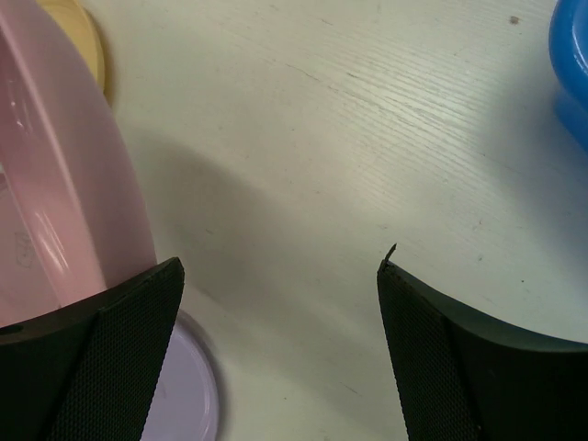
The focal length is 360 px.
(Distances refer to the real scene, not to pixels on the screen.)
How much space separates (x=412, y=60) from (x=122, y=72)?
0.966ft

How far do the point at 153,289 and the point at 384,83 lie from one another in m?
0.255

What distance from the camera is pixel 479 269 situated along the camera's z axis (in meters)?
0.280

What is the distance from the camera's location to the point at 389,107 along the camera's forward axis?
295 millimetres

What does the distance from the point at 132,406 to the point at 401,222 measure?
0.243 metres

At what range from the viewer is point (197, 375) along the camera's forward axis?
372mm

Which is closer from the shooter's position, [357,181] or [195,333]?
[357,181]

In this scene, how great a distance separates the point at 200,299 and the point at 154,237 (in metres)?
0.083

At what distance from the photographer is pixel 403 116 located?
11.48 inches

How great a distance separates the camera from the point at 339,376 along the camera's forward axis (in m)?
0.324

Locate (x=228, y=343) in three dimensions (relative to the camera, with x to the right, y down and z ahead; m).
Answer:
(-0.066, 0.117, 0.359)

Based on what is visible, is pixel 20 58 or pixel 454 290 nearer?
pixel 20 58

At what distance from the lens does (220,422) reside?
0.369 metres

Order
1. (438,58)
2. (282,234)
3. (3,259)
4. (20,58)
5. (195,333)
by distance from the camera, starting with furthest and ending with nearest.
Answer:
(3,259)
(195,333)
(282,234)
(438,58)
(20,58)

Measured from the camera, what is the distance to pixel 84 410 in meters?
0.080

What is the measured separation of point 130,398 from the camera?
0.102 metres

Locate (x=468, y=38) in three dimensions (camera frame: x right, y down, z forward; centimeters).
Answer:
(13.3, -14.4, 27.3)
